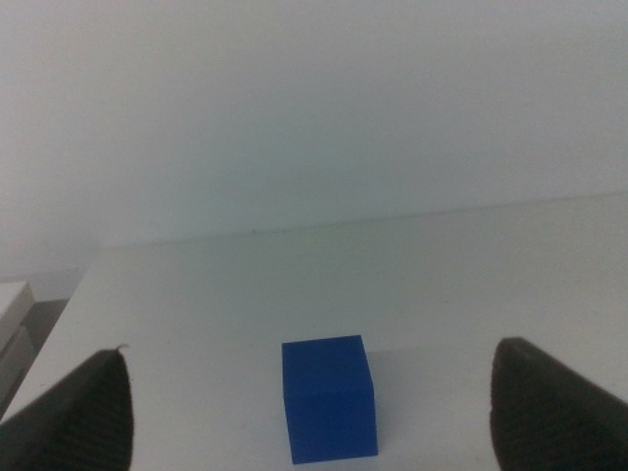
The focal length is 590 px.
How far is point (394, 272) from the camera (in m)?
0.540
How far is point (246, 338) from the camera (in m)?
0.472
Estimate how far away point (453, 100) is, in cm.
59.6
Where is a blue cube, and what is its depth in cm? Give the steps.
Position in the image: (327, 383)
Opposite edges: (285, 404), (373, 394)
Apparent size = √((373 - 285)² + (404 - 394)²) = 89 px
Actual size ≈ 4.7 cm
Depth = focal length · actual size / apparent size = 590 · 4.7 / 89 = 31.2 cm
